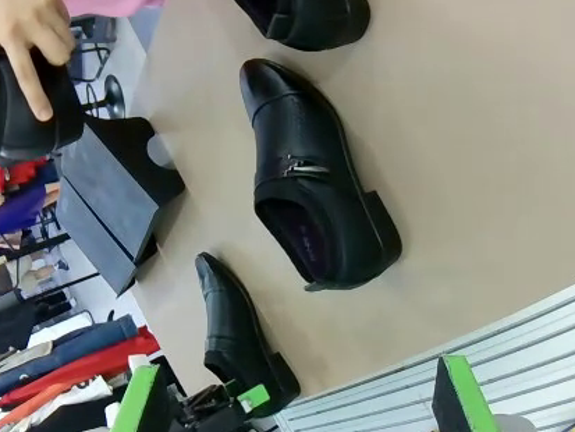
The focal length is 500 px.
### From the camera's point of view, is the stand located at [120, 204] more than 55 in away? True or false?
False.

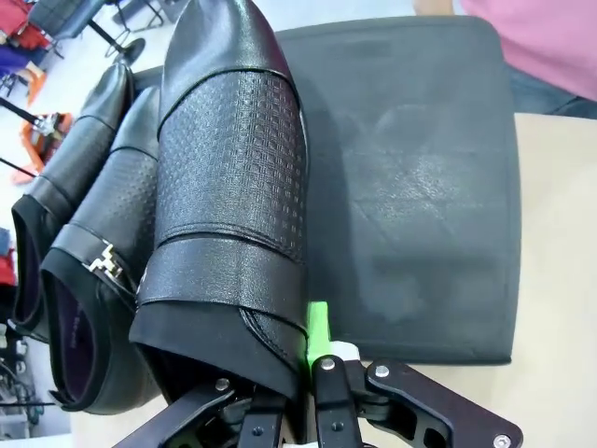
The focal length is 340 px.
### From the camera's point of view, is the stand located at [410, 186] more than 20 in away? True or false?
False.

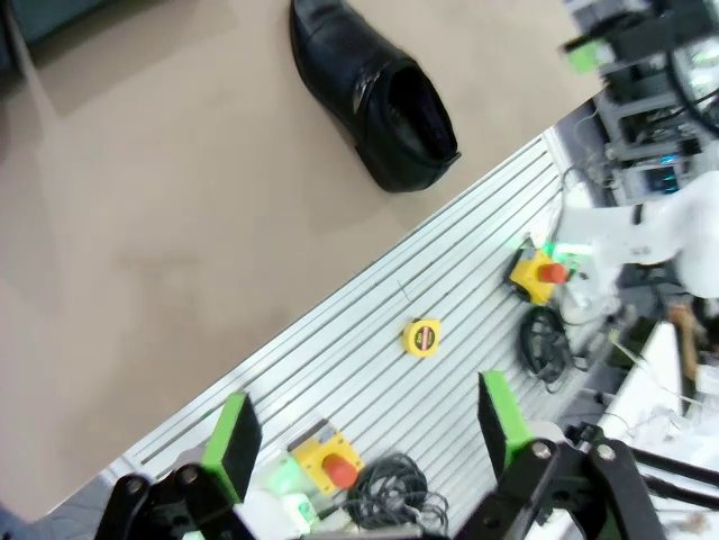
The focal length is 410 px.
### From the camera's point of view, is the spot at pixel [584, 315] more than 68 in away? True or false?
False.

